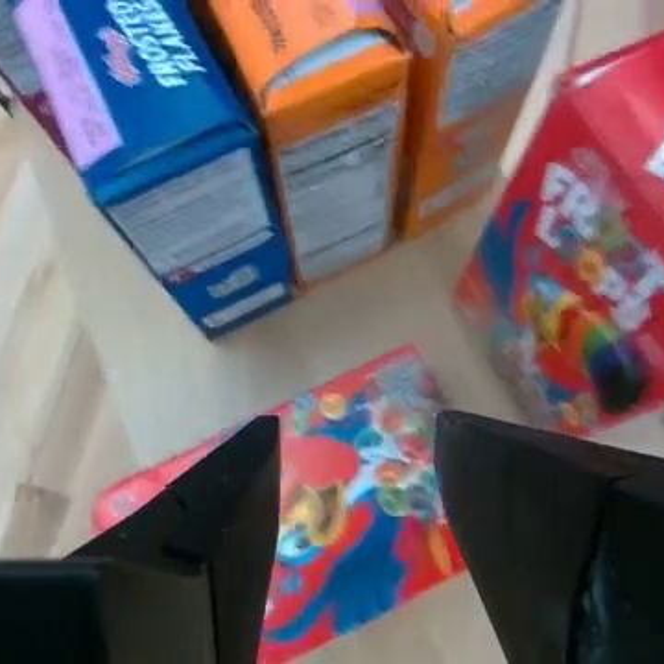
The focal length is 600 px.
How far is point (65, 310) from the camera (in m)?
0.44
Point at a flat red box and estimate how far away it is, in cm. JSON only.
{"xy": [323, 489], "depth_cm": 20.6}
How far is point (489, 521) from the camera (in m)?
0.08
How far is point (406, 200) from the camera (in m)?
0.22
